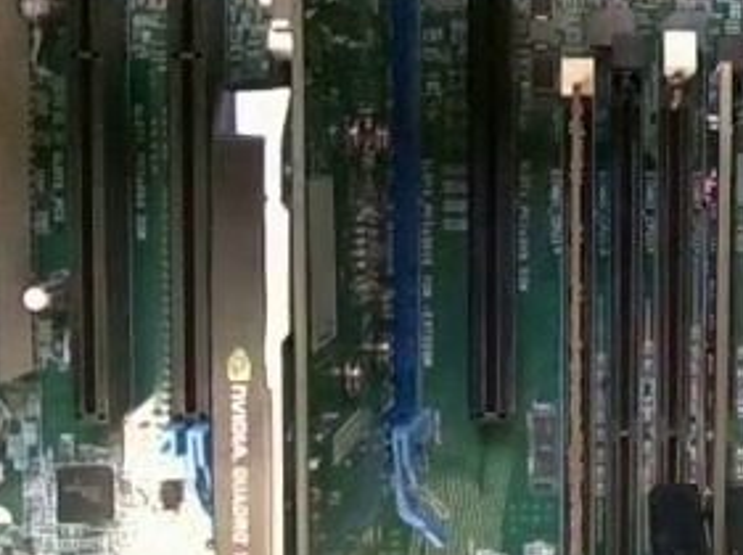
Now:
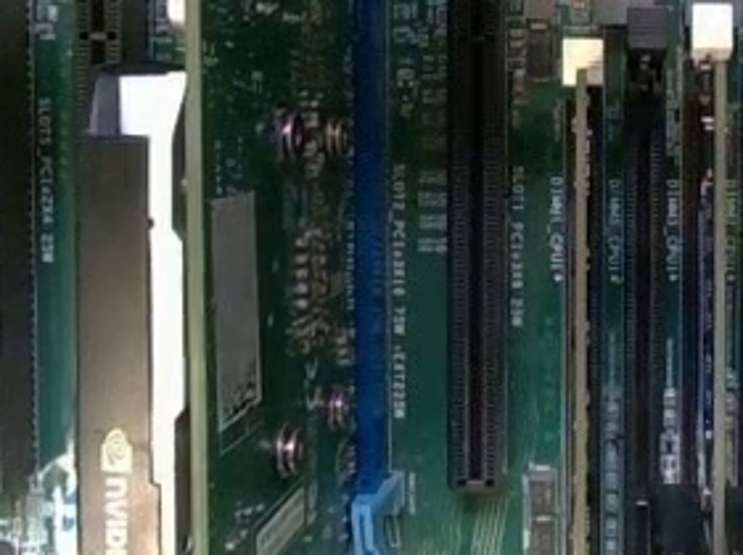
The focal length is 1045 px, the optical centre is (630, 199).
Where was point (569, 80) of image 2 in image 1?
[567, 91]
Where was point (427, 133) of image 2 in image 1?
[449, 133]
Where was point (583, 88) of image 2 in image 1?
[577, 98]
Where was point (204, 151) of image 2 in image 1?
[305, 149]
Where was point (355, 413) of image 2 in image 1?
[394, 358]
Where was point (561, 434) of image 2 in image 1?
[560, 378]
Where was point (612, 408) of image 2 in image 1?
[600, 357]
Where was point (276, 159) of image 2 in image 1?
[345, 154]
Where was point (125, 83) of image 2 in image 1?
[239, 96]
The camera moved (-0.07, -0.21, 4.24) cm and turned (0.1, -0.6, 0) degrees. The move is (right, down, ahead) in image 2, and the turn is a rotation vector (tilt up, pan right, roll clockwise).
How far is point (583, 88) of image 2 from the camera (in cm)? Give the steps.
Same point in image 1: (577, 98)
Lens distortion: small
Corrected for the turn = (577, 98) rotated by (-0.1, 0.6, 0) degrees = (588, 100)
Shift in y = 100 - 88 = 12 px
Pixels from centre = 100 - 199 = -99 px
Depth = (focal length · move down - pixels from centre · move ahead) / shift = (1045 · (-0.21) - (-99) · 4.24) / 12 = (-219.45 - (-419.76)) / 12 = 200.31 / 12 = 16.7 cm
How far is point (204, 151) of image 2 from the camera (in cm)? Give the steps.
Same point in image 1: (305, 149)
Lens distortion: small
Corrected for the turn = (305, 149) rotated by (-0.1, 0.6, 0) degrees = (317, 151)
Shift in x = 317 - 204 = 113 px
Pixels from centre = 317 - 630 = -313 px
Depth = (focal length · move right - pixels from centre · move ahead) / shift = (1045 · (-0.07) - (-313) · 4.24) / 113 = (-73.15 - (-1327.12)) / 113 = 1253.97 / 113 = 11.1 cm
